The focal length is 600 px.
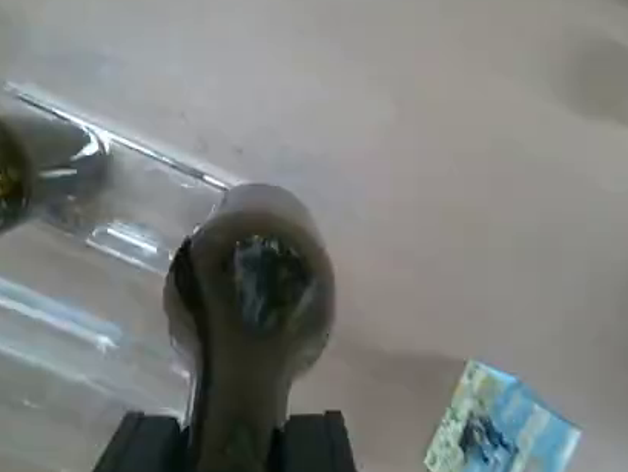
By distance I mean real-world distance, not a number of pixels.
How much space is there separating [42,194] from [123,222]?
7.84 inches

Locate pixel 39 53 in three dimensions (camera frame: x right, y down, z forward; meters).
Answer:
(-0.244, -0.162, 0.513)

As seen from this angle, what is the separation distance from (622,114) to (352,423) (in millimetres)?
410

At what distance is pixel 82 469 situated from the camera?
0.562 metres

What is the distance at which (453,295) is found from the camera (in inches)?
23.81

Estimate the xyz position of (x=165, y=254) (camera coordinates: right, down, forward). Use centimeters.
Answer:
(-14.0, 1.8, 55.0)

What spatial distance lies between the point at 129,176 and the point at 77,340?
164 mm

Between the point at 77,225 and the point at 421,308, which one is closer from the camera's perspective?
the point at 77,225

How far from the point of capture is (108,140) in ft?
1.743

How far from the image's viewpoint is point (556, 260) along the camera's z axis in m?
0.619

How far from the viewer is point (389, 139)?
1.888 ft

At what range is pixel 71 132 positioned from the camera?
0.525 m

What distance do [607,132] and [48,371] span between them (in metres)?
0.595

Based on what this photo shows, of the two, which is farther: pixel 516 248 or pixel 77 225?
pixel 516 248

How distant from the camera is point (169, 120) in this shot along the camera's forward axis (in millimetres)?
539

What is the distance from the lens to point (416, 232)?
0.591 metres

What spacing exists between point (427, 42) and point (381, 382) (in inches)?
13.11

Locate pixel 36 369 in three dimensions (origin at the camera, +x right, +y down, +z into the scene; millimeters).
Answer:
(-265, 127, 543)

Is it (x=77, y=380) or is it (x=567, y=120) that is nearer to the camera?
(x=77, y=380)

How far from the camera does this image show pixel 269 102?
55.3 cm

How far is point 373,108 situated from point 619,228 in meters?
0.285

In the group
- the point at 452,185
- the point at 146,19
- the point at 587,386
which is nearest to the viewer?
the point at 146,19

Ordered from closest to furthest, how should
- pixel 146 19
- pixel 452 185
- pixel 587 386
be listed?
1. pixel 146 19
2. pixel 452 185
3. pixel 587 386
